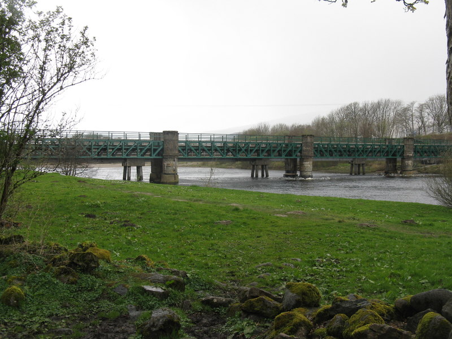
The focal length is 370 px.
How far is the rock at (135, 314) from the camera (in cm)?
693.0
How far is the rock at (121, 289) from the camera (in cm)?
760.5
